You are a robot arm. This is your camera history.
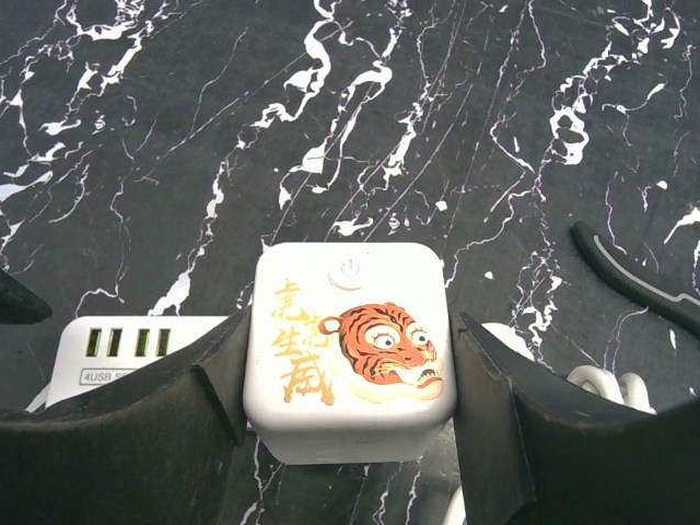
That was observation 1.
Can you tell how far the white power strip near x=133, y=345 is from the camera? Around 0.217 metres.
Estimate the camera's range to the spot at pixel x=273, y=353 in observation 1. Around 0.125 metres.
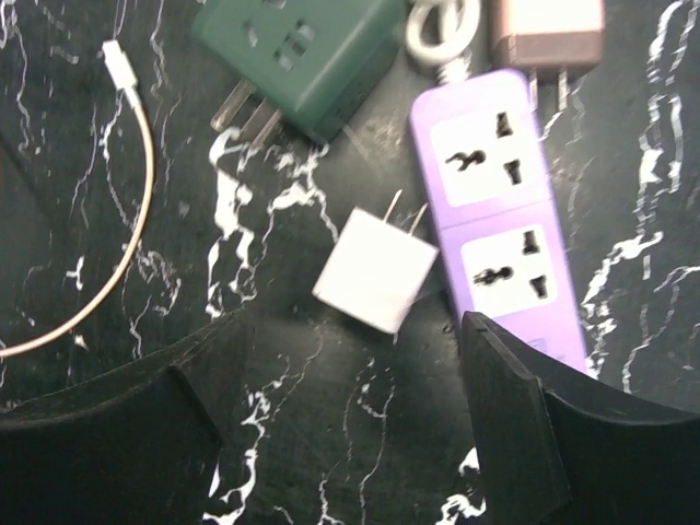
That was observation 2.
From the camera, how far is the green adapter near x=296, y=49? Around 0.164 metres.
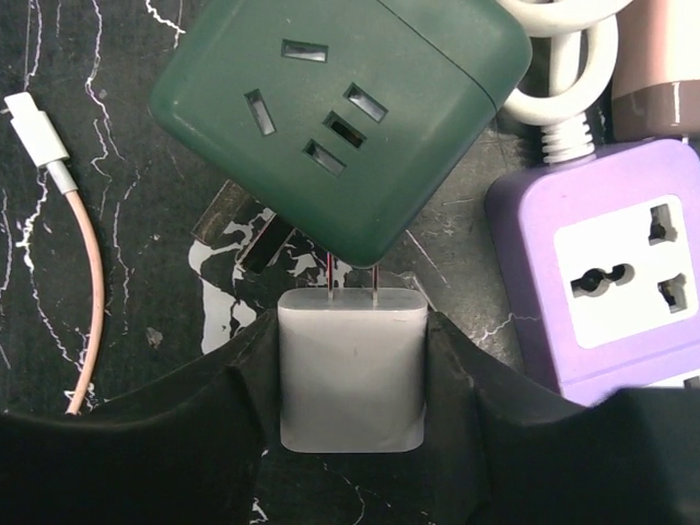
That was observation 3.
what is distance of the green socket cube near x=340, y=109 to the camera Around 0.087 metres.
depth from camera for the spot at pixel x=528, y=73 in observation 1 Around 0.306 metres.
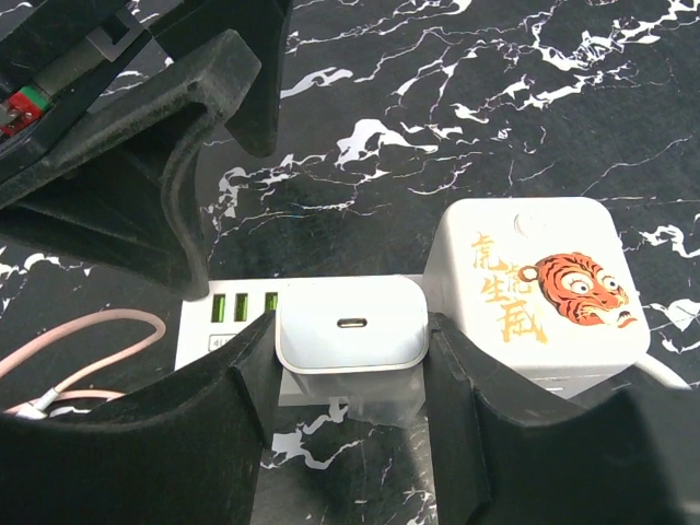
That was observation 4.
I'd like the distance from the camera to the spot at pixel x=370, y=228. Around 0.247 metres.
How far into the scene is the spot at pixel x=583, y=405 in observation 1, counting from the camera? Around 0.072 metres.
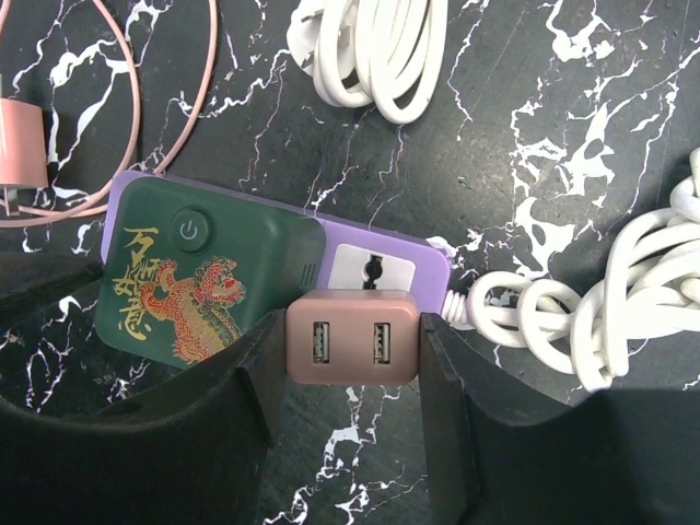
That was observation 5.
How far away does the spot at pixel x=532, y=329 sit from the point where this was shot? Around 0.177 metres.
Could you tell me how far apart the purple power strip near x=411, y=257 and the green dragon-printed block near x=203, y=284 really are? Around 0.084 metres.
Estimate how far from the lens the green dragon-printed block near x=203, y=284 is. Around 0.146 metres.
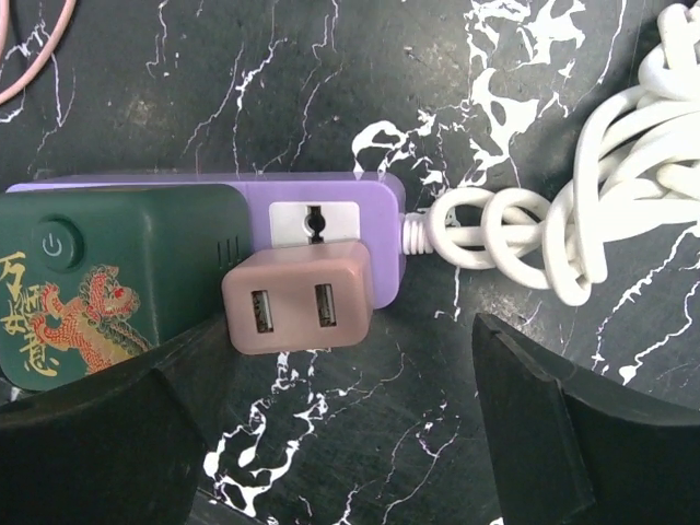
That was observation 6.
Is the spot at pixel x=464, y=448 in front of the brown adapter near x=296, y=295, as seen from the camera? No.
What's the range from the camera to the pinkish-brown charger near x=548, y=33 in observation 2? Around 0.185 metres.
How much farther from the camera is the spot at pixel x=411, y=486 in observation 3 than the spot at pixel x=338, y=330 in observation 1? 0.036 metres.
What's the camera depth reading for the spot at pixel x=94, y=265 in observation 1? Around 0.264 metres.
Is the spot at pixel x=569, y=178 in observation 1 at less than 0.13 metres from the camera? No.
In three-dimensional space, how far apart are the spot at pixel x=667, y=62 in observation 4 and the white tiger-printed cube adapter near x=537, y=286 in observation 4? Around 0.258 metres.
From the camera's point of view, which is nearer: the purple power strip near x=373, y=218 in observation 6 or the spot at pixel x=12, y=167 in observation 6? The purple power strip near x=373, y=218 in observation 6.
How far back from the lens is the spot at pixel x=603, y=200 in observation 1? Around 0.271 metres.
